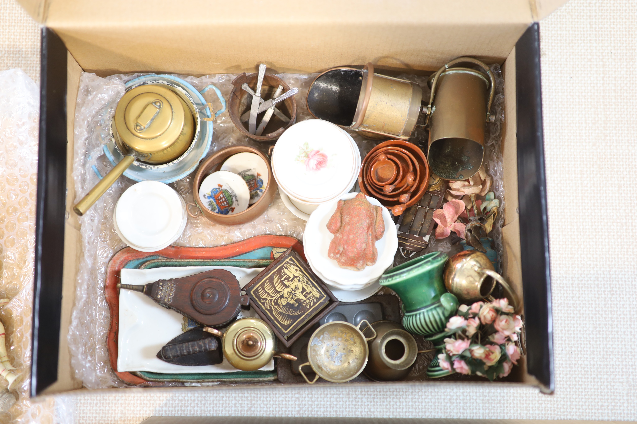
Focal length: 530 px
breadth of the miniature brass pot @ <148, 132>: 0.05 m
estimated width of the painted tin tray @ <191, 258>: 0.14 m
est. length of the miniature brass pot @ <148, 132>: 0.09 m
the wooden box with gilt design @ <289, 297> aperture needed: 0.04 m
